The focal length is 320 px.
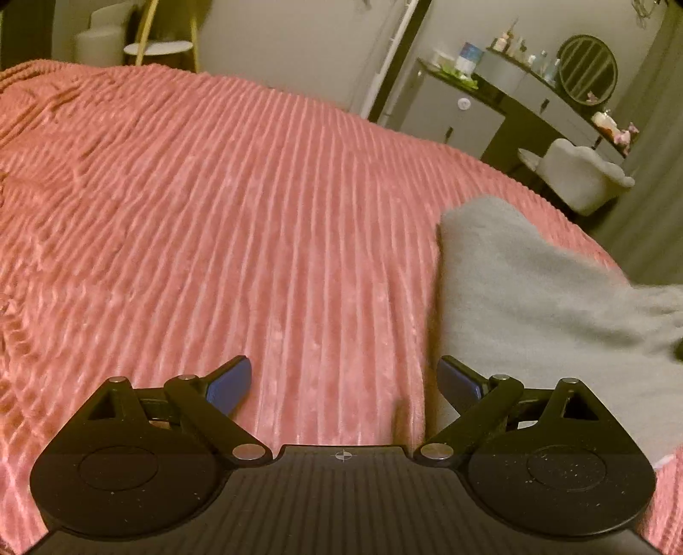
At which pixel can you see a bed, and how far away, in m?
(239, 205), 0.253 m

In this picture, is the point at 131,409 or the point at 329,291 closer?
the point at 131,409

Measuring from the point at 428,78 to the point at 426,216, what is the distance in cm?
108.9

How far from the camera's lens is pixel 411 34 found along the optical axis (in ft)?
3.461

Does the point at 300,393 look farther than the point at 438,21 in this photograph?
No

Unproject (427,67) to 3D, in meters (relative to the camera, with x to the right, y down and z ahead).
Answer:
(0.358, -0.909, 1.082)

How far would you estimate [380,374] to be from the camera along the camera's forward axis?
0.201 meters

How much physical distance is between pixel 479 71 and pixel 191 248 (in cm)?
159.3

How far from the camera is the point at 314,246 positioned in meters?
0.248

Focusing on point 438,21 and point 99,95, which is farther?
point 438,21

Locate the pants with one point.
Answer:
(547,308)

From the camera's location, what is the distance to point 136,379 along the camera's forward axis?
0.479 feet

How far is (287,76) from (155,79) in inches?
55.15

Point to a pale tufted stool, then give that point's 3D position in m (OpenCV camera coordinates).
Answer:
(585, 177), at (1.047, -0.456, 1.018)

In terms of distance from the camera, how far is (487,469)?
5.1 cm

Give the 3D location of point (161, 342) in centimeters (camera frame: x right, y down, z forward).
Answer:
(-10.7, 3.5, 16.5)

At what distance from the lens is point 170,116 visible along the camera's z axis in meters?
0.298

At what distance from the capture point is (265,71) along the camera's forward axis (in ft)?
4.732

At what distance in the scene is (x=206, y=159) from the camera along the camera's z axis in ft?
0.907

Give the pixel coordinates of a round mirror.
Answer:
(588, 71)
